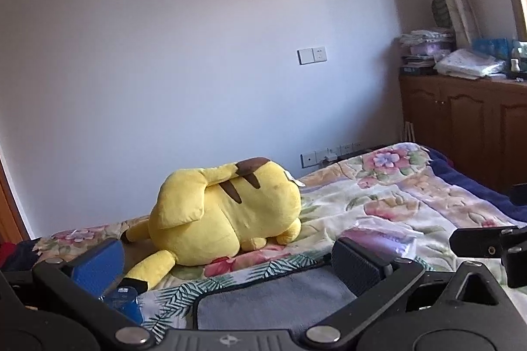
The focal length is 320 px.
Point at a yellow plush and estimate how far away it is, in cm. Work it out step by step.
Location: (209, 214)
Endpoints: (194, 169), (223, 256)
Apparent span = √((223 - 194)² + (256 - 169)²) = 92 px
Actual span ≈ 22.6 cm
Depth = focal length × actual span / apparent span = 320 × 22.6 / 92 = 78.6 cm
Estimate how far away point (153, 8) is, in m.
1.576
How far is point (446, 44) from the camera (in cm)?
150.0
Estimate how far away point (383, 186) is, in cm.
95.3
